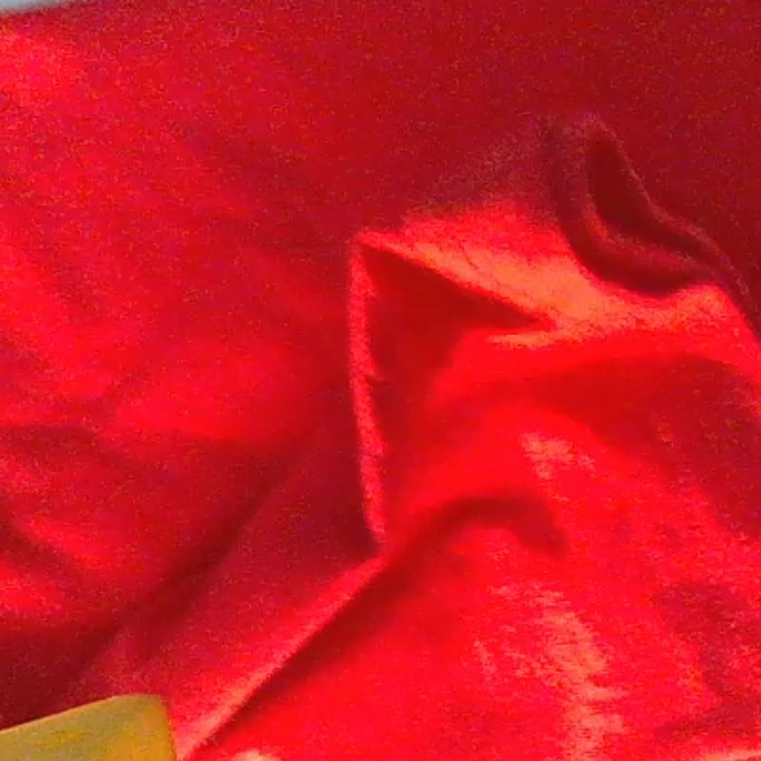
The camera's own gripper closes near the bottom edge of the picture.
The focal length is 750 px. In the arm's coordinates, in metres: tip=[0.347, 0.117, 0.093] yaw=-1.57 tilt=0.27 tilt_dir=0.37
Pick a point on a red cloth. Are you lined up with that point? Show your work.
Red cloth: pixel (467, 392)
Where the gripper would land: (492, 603)
Gap right in the picture ≈ -0.005 m
Gap up in the picture ≈ 0.037 m
Picture right, in the arm's axes = (cos(yaw), sin(yaw)) = (cos(-1.57), sin(-1.57)) = (0.001, -1.000)
Picture up, in the arm's axes = (-sin(yaw), cos(yaw)) = (1.000, 0.001)
Move = gap right × picture right + gap up × picture up = -0.005 × (0.001, -1.000) + 0.037 × (1.000, 0.001) = (0.037, 0.005) m
Goal = tip + move = (0.347, 0.117) + (0.037, 0.005) = (0.384, 0.122) m
Distance to move = √(0.037² + 0.005²) = 0.037 m
Lined up (within 0.02 m)? 0.037 ≥ 0.02, so no
